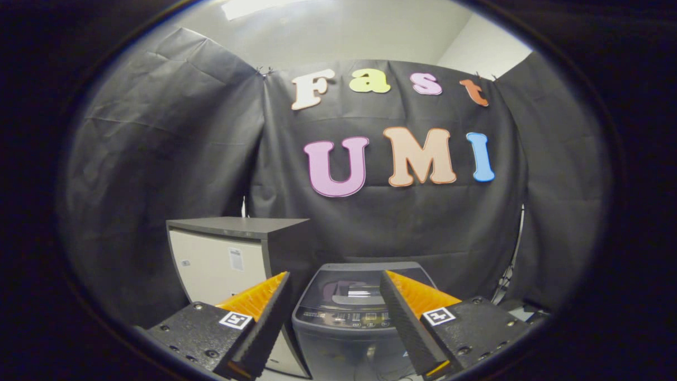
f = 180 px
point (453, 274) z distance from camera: 68 centimetres
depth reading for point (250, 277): 33 centimetres
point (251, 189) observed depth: 84 centimetres
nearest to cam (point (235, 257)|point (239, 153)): point (235, 257)
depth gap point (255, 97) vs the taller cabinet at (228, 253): 52 centimetres
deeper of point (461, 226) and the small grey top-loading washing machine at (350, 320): point (461, 226)
